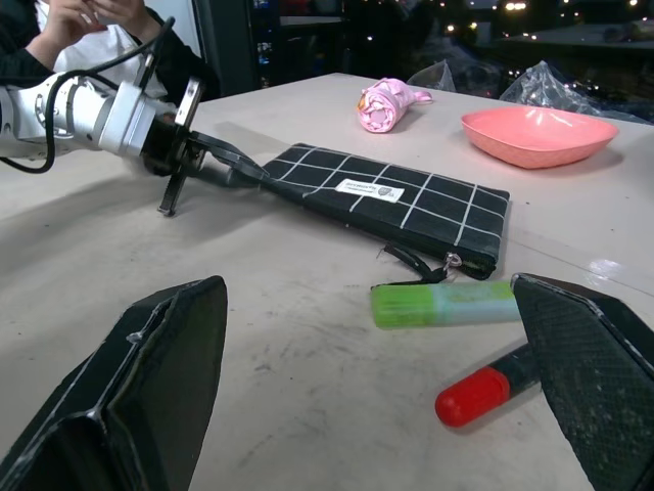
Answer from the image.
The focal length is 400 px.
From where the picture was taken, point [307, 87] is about 31.9 inches away.
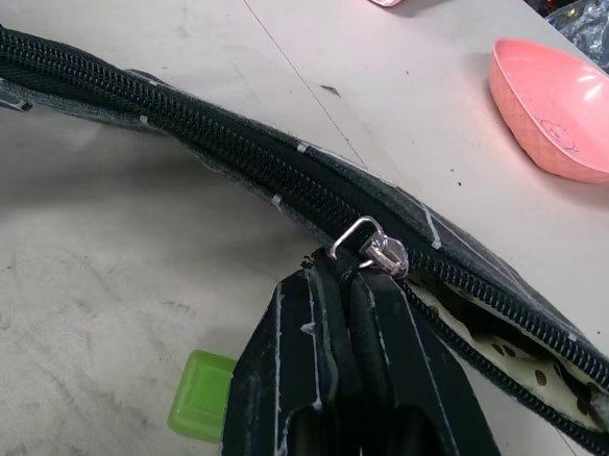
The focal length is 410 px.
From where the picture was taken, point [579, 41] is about 28.2 inches away.
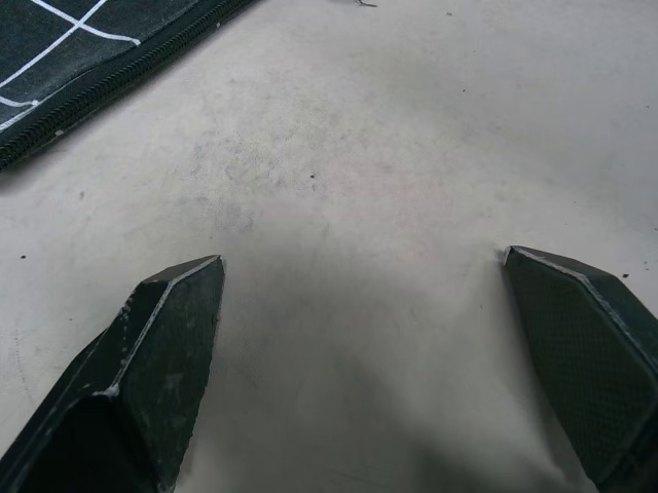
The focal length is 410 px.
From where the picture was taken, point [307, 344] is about 3.8 inches away.
